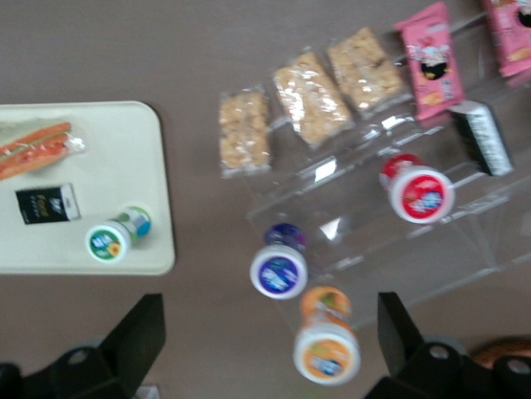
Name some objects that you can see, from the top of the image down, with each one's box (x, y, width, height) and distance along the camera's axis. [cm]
1. pink snack package: [394, 2, 70, 119], 42.4 cm
2. packaged sandwich: [328, 27, 75, 89], 44.9 cm
3. packaged sandwich: [274, 52, 78, 94], 46.3 cm
4. packaged sandwich: [220, 88, 50, 89], 47.0 cm
5. black small box: [449, 100, 64, 76], 35.9 cm
6. black small box: [15, 184, 65, 41], 53.4 cm
7. orange bottle: [294, 286, 66, 100], 32.5 cm

